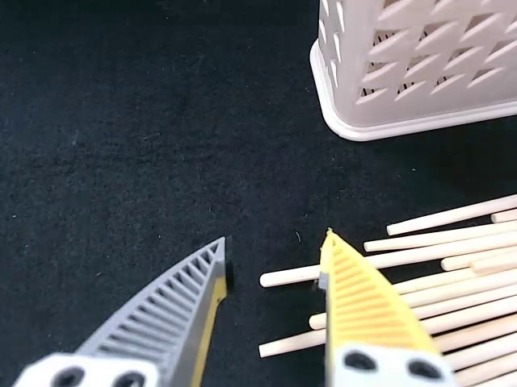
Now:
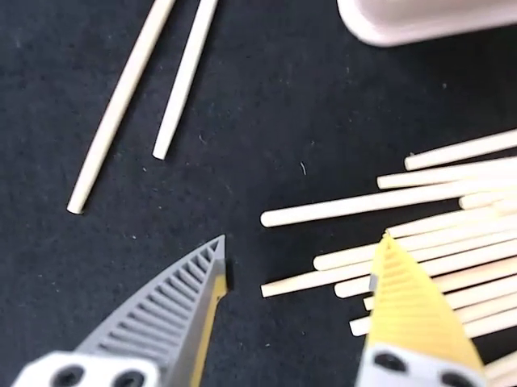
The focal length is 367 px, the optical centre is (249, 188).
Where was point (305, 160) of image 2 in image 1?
[300, 230]
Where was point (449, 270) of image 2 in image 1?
[442, 330]
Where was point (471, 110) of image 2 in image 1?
[439, 189]
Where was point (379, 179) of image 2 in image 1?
[365, 244]
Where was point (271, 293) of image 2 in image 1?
[269, 353]
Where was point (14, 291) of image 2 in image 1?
[23, 350]
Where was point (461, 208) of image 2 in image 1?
[444, 270]
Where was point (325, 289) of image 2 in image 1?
[322, 351]
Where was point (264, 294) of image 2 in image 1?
[262, 354]
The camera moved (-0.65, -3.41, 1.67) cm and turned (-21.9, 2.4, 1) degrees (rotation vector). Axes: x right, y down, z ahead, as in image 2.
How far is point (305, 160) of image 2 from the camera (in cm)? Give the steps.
Match in image 1: (300, 230)
Lens distortion: small
With the camera's turn undone = (300, 230) rotated by (21.9, -2.4, -1) degrees = (285, 86)
Parallax in y = 86 - 160 = -74 px
Pixels from centre = 86 - 188 = -102 px
Depth = (focal length * move down - pixels from centre * move ahead) / parallax = (367 * (-3.41) - (-102) * 1.67) / (-74) = (-1251.47 - (-170.34)) / (-74) = -1081.13 / (-74) = 14.6 cm
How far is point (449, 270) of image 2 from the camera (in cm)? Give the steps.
Match in image 1: (442, 330)
Lens distortion: small
With the camera's turn undone = (442, 330) rotated by (21.9, -2.4, -1) degrees = (412, 179)
Parallax in y = 179 - 270 = -91 px
Pixels from centre = 179 - 188 = -9 px
Depth = (focal length * move down - pixels from centre * move ahead) / parallax = (367 * (-3.41) - (-9) * 1.67) / (-91) = (-1251.47 - (-15.03)) / (-91) = -1236.44 / (-91) = 13.6 cm
